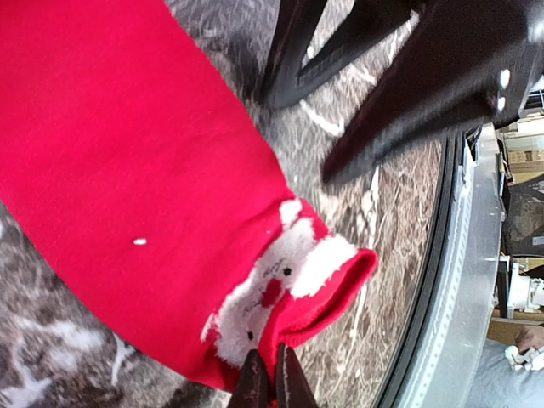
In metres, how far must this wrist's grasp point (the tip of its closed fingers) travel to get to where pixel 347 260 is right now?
0.042

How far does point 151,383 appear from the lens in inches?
3.16

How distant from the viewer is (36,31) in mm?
53

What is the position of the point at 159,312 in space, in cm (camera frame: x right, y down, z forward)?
(-3.0, 3.1, 7.7)

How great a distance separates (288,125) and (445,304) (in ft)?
0.828

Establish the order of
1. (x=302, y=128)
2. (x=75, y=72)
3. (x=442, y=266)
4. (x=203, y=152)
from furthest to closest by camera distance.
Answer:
(x=442, y=266)
(x=302, y=128)
(x=203, y=152)
(x=75, y=72)

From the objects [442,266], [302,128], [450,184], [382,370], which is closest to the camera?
[302,128]

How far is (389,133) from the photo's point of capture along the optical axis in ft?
0.217

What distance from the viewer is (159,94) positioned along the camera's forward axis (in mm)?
79

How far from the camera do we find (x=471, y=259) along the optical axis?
12.53 inches

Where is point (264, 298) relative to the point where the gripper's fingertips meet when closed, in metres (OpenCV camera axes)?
(-0.002, -0.021, 0.002)

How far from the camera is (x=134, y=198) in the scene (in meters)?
0.074

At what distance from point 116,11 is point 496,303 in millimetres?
1017

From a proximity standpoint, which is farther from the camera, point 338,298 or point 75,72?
point 338,298

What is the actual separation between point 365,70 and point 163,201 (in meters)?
0.156

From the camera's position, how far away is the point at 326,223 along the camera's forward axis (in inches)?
5.31

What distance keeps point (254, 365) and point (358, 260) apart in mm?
52

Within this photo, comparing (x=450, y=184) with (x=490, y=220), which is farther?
(x=490, y=220)

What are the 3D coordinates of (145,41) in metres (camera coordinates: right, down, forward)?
(-0.037, -0.050, 0.075)

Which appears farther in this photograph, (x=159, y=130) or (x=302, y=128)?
(x=302, y=128)

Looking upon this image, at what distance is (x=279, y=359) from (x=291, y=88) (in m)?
0.092

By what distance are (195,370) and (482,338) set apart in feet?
2.096

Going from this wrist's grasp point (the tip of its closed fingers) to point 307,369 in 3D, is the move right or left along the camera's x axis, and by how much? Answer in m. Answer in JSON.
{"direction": "right", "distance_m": 0.018}

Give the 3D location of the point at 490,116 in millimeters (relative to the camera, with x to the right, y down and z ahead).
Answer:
(71, -28, 70)

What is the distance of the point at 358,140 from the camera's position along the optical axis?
73 mm

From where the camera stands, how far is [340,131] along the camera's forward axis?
145 millimetres

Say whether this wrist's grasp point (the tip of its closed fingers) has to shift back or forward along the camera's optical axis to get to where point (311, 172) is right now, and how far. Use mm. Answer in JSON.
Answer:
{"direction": "forward", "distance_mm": 39}
